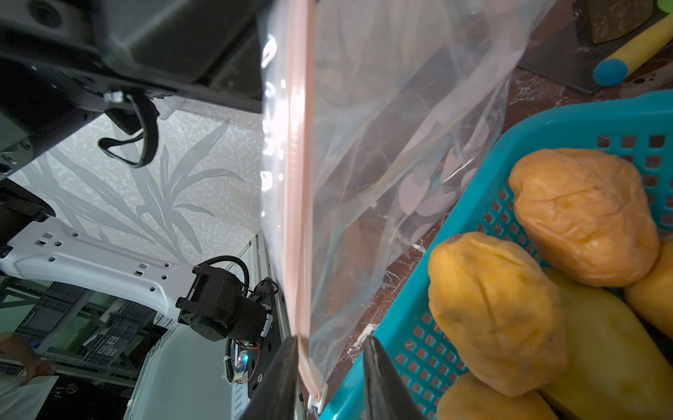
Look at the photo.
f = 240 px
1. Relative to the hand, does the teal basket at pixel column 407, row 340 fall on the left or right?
right
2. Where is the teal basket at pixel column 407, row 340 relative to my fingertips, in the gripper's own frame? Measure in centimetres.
5.4 right, 6.0 down and 4.7 forward
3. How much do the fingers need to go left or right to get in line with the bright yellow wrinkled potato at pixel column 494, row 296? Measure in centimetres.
8.2 right
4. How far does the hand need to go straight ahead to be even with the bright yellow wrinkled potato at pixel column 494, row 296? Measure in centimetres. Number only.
2.6
